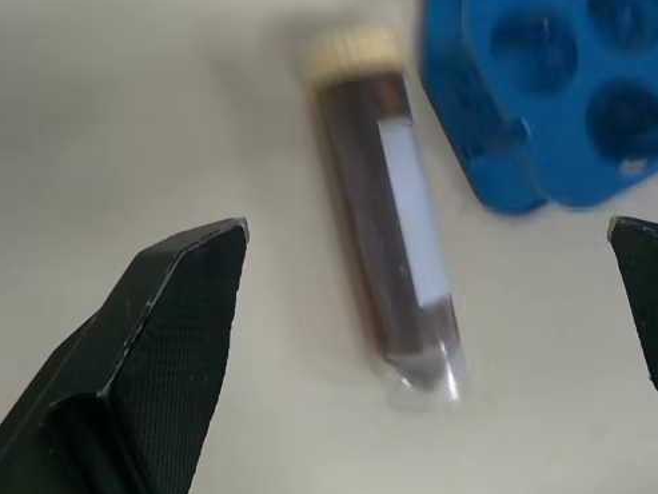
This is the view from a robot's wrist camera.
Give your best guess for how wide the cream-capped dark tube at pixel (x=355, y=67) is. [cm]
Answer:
About 2.7cm.
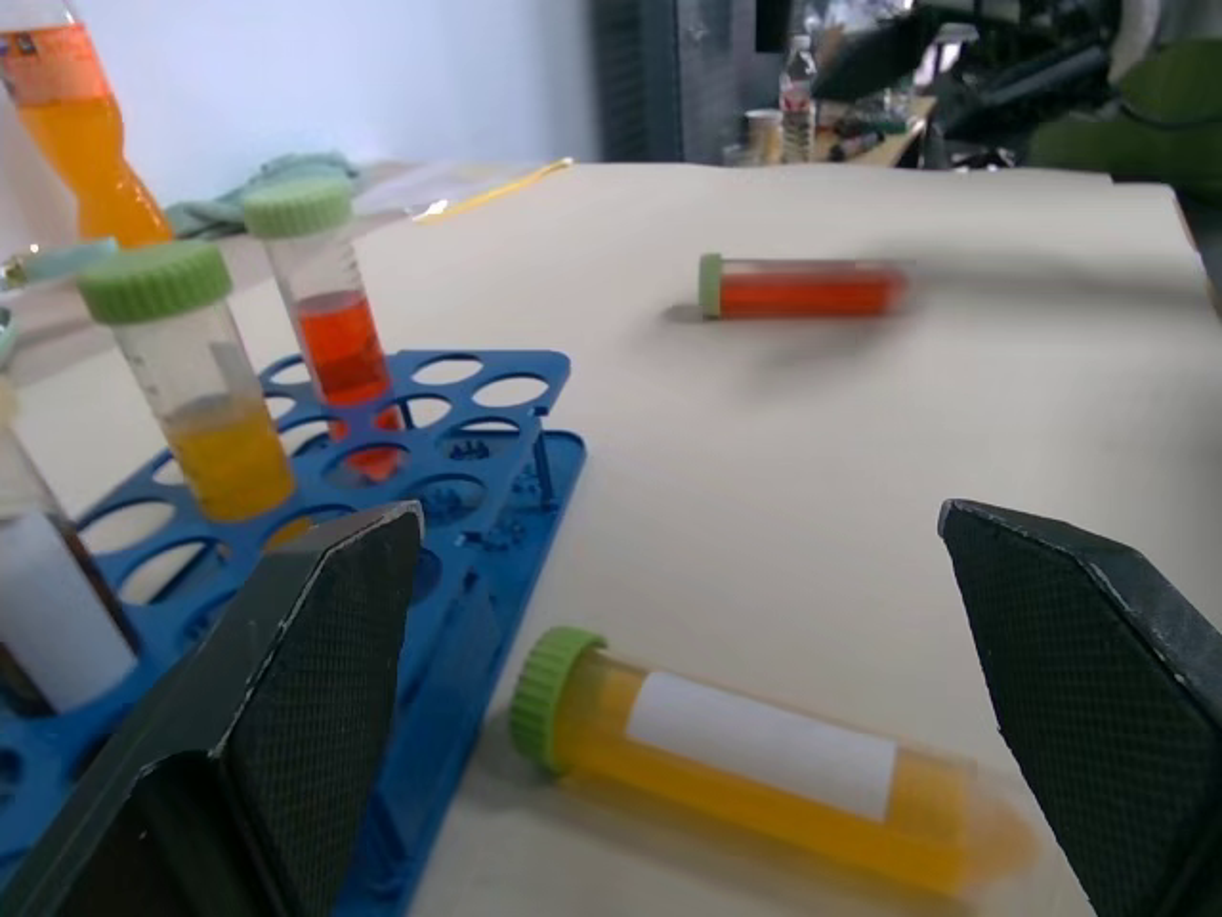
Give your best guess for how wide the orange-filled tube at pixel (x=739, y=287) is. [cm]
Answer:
About 3.0cm.
